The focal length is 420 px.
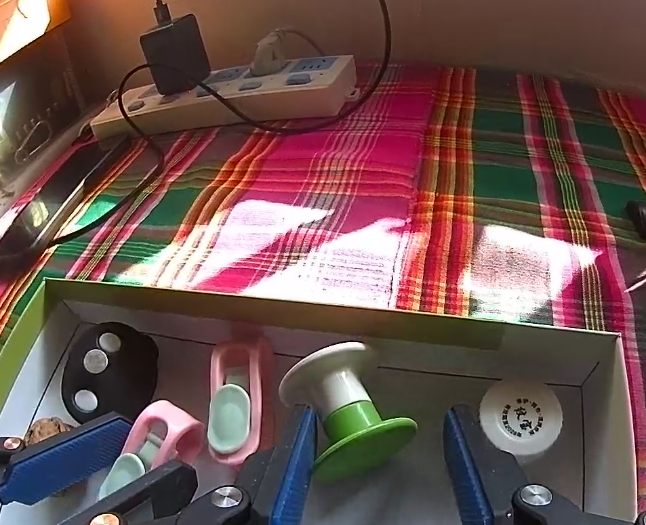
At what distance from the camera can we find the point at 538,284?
0.536 feet

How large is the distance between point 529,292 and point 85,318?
21.1cm

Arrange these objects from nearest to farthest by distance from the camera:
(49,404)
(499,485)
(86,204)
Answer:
(499,485), (49,404), (86,204)

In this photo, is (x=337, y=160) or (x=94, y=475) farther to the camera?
(x=337, y=160)

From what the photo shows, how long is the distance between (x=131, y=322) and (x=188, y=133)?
210 millimetres

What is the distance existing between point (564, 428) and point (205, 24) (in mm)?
476

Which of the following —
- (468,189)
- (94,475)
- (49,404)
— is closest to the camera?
(94,475)

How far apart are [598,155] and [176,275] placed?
0.27 metres

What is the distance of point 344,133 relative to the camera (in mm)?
278

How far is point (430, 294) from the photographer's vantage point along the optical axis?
0.561ft

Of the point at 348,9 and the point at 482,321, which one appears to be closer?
the point at 482,321

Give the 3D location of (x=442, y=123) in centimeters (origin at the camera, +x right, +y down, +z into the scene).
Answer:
(8.0, -9.9, 27.2)

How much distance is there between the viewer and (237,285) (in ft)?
0.63

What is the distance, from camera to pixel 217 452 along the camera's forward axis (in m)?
0.12

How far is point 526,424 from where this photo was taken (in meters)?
0.10

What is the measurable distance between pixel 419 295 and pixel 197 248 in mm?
120

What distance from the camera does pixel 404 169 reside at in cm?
23.6

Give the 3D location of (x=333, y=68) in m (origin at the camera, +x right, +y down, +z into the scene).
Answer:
(0.004, -0.154, 0.307)

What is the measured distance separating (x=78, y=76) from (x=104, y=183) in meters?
0.29

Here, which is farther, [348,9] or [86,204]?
[348,9]

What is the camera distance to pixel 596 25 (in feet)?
0.88

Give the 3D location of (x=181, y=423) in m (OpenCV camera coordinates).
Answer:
(-0.049, 0.052, 0.128)

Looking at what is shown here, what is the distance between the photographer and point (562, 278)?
0.534 ft
